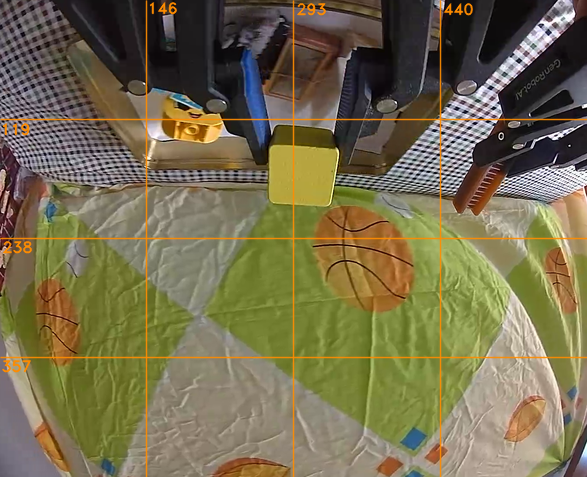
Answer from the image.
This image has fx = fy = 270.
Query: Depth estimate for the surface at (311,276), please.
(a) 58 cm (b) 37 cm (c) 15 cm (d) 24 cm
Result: b
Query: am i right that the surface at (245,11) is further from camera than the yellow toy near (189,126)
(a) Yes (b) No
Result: b
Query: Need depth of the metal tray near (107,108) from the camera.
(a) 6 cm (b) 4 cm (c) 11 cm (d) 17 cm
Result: d
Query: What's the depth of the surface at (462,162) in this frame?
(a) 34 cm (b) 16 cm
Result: a
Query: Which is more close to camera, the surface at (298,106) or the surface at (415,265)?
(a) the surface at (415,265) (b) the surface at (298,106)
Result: b
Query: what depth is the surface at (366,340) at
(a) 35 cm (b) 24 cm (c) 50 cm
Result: a
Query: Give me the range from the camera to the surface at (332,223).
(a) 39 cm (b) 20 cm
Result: a
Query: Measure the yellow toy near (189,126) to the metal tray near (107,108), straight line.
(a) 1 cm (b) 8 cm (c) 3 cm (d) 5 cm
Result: b
